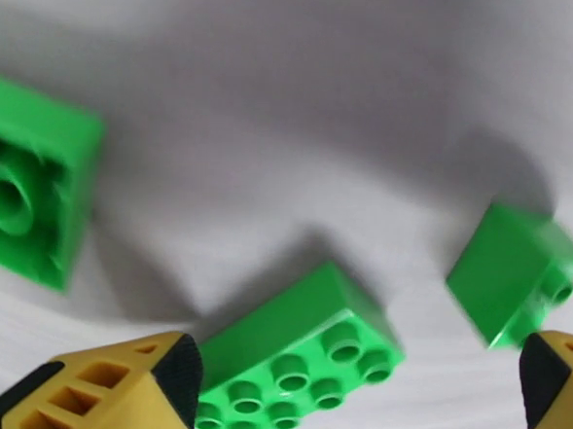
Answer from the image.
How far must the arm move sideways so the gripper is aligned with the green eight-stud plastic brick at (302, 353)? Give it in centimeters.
left by 1.3 cm
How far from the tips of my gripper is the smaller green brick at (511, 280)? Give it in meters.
~0.047 m
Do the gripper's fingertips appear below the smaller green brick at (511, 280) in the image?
yes
